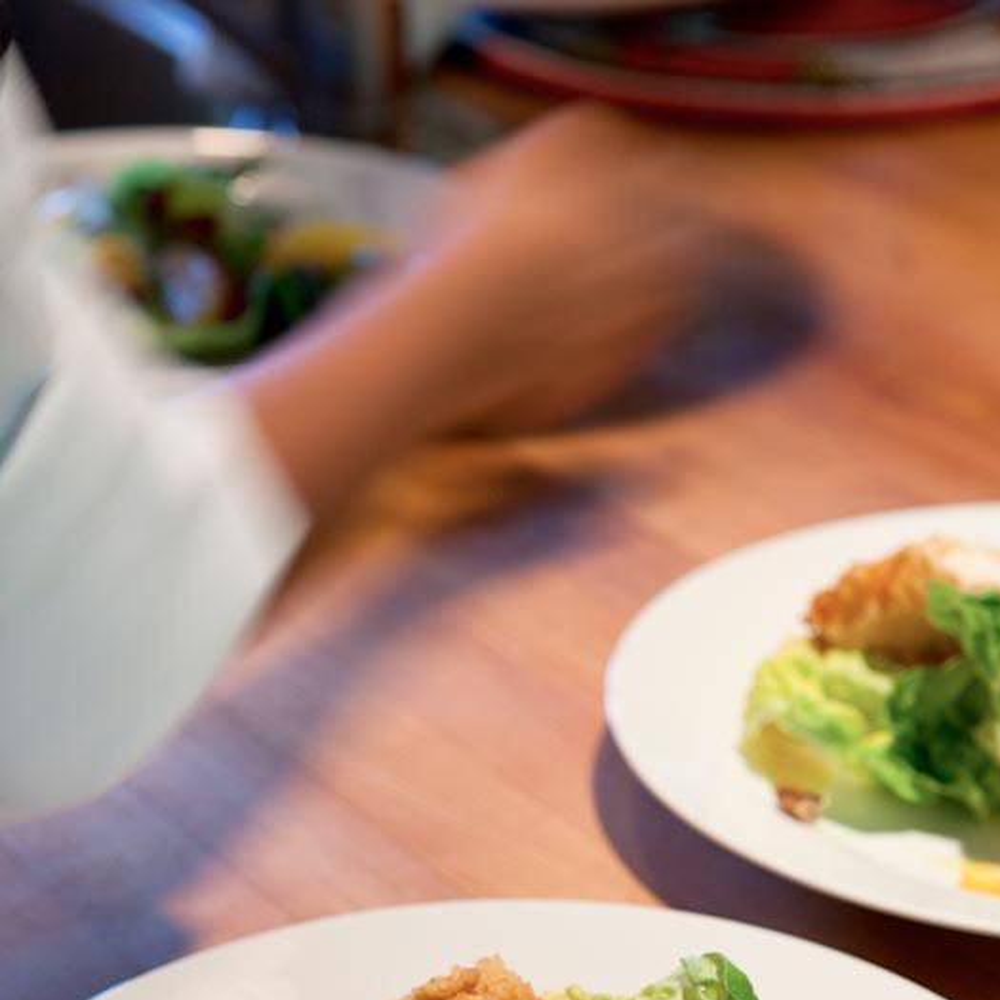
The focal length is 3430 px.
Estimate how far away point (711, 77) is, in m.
1.82
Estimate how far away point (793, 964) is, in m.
1.01
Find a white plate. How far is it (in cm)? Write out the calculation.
Position in the image: (273, 181)
Endpoints: (37, 178), (437, 185)
Size in the image = sqrt((437 - 37)**2 + (185 - 178)**2) = 400 px
True size ~ 17.9 cm
Depth = focal length * true size / size in the image = 3430 * 17.9 / 400 = 153.5 cm
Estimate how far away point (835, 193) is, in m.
1.71
